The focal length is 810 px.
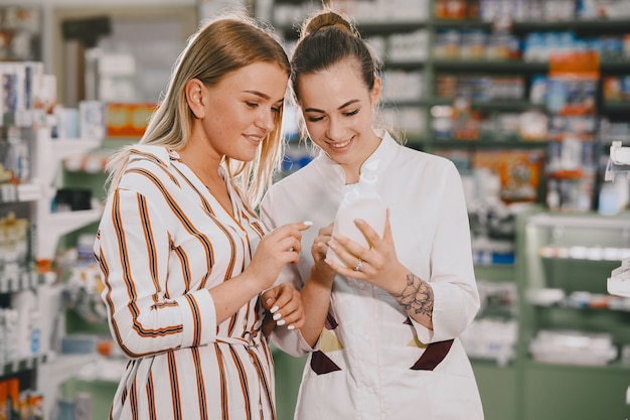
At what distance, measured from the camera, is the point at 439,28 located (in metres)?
6.75

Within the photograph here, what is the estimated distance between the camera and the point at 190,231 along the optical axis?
5.68 ft

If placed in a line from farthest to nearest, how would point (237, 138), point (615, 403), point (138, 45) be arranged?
point (138, 45) → point (615, 403) → point (237, 138)

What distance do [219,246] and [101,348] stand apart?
11.5ft

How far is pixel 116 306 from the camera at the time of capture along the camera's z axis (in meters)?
1.63

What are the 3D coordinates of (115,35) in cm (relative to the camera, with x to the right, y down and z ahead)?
(-225, -196, 907)

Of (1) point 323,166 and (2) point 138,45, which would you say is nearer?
(1) point 323,166

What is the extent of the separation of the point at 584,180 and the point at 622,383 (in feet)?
6.01

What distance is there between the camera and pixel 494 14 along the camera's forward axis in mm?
6559

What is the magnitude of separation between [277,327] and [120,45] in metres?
7.67

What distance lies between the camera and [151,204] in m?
1.67

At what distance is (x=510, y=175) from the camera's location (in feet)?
21.1

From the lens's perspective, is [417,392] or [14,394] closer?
[417,392]

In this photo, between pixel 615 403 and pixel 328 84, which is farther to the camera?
pixel 615 403

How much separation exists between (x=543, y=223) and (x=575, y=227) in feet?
0.66

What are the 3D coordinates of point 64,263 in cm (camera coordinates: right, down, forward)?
(-149, 32, 479)

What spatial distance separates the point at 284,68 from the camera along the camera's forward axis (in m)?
1.91

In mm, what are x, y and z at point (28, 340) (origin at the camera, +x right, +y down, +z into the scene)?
(-1405, 642, 3951)

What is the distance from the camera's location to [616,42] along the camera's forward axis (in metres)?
6.33

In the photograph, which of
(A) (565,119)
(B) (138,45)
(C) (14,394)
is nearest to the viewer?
(C) (14,394)

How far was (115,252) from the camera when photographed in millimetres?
1641

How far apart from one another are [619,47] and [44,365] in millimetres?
4844

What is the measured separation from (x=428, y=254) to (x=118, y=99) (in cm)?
774
